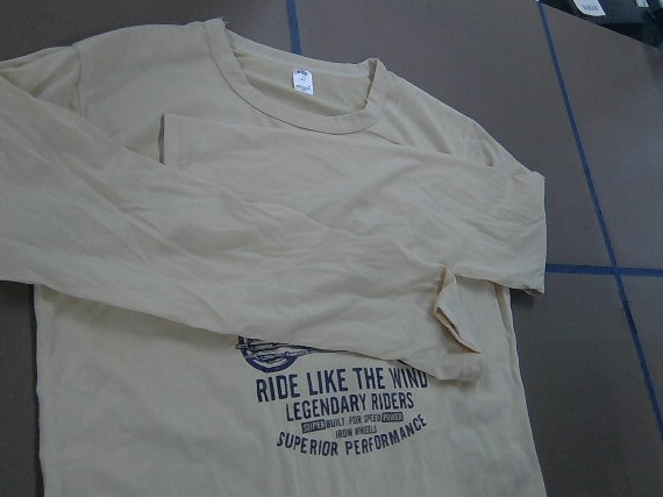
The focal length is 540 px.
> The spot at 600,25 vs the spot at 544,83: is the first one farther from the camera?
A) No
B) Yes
B
